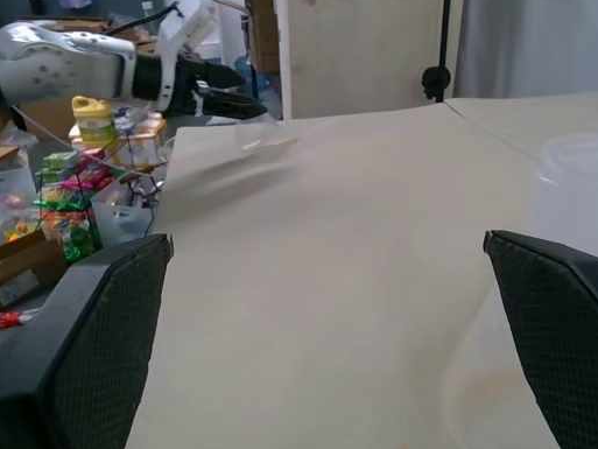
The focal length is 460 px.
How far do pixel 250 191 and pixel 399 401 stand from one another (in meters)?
0.289

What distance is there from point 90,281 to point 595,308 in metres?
0.076

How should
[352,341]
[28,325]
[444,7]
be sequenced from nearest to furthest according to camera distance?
1. [28,325]
2. [352,341]
3. [444,7]

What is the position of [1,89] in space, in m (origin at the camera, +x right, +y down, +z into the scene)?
(-0.251, -0.115, 0.391)

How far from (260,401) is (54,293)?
18.7 centimetres

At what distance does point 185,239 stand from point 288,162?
0.603 feet

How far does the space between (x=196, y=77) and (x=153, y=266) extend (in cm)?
43.2

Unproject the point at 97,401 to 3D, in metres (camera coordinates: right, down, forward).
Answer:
(-0.029, 0.025, 0.066)

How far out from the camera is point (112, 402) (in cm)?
7.1

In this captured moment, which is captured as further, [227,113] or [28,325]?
[227,113]

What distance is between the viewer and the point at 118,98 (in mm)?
454

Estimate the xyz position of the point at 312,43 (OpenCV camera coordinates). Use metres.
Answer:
(0.033, -0.417, 1.052)

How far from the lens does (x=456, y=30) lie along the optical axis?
3.773ft

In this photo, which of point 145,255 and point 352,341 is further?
point 352,341

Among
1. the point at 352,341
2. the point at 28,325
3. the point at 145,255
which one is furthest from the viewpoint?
the point at 352,341

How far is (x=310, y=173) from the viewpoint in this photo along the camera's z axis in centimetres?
51.0

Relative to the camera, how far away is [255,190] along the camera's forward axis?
475 millimetres

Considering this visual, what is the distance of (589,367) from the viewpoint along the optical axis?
0.218 ft

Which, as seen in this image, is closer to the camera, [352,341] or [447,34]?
[352,341]

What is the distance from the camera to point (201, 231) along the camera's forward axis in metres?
0.408

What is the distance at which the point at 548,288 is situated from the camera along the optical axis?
0.077 meters

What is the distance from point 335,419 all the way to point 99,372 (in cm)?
18.0

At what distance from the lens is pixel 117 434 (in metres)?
0.073
